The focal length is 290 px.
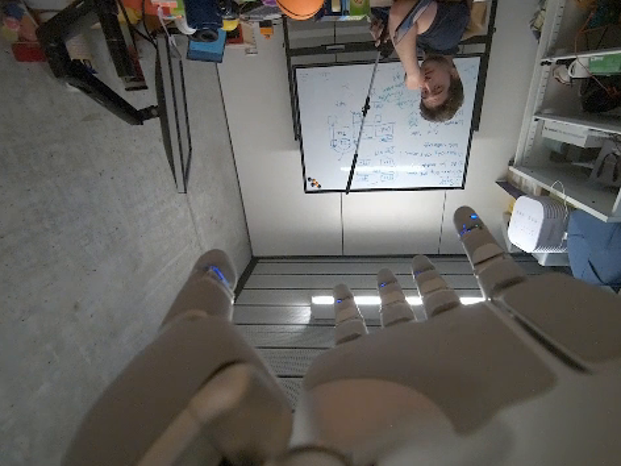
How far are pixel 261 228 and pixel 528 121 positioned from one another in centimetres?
220.7

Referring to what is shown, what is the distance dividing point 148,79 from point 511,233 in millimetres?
2241

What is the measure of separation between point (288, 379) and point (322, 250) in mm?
1292

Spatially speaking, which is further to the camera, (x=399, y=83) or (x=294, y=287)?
(x=294, y=287)

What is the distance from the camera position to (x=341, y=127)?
203.6 cm

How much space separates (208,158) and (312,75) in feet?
2.905

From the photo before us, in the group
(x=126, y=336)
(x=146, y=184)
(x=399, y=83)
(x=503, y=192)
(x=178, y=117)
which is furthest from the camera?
(x=503, y=192)

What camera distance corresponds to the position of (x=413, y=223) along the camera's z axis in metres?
2.477

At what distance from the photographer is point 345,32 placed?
193.3 cm

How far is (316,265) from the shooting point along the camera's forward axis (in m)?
2.629

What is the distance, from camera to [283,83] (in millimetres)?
2280

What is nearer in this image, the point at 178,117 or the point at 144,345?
the point at 178,117

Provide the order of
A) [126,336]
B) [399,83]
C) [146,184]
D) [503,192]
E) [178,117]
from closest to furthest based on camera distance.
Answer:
[178,117], [126,336], [146,184], [399,83], [503,192]

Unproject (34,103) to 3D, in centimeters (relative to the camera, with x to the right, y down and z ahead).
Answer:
(-90.6, -39.0, 107.5)

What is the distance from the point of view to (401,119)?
1.951 meters

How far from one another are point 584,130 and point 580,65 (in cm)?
31.6

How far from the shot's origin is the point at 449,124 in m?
1.906

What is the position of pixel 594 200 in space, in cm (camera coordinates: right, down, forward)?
(143.2, -14.9, 135.8)

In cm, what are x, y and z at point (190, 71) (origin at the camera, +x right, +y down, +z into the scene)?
(-75.6, -93.9, 199.0)

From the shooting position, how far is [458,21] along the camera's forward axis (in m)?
1.128

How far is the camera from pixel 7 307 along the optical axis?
94.1 centimetres

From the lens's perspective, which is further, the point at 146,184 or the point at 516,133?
the point at 516,133

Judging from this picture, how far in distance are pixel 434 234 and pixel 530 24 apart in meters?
1.453
